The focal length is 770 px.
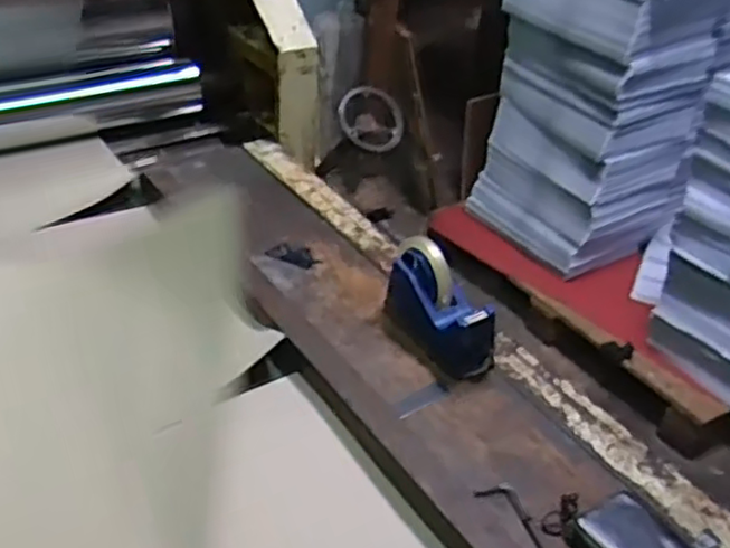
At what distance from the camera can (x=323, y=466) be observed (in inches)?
31.43

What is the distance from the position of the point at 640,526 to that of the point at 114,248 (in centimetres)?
75.7

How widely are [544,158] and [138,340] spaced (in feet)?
5.179

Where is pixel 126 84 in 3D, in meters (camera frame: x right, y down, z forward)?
(-0.431, -0.343, 1.402)

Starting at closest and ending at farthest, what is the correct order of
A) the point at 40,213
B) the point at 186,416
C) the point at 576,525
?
1. the point at 576,525
2. the point at 186,416
3. the point at 40,213

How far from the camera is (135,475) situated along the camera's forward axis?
85.3 centimetres

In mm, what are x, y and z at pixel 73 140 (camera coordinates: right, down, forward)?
(-512, -234, 1358)

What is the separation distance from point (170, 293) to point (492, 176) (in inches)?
64.04

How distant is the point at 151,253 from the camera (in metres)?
1.073

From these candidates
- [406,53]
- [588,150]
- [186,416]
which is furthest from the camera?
[406,53]

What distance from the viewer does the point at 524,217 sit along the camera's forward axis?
7.792 ft

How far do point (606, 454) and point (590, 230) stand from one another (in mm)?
1480

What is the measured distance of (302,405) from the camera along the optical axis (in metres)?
0.857

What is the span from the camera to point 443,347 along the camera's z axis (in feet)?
2.985

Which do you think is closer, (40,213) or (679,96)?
(40,213)

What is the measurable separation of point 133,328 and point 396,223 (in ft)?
5.625

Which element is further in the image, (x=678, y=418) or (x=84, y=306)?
(x=678, y=418)

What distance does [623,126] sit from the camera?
2.144m

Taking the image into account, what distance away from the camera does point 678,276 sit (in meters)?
2.008

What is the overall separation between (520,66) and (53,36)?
1.423 m

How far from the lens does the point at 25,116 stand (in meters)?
1.337

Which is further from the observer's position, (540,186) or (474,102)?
(474,102)

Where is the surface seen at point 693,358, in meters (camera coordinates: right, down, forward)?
(0.846, 0.217, 1.991)
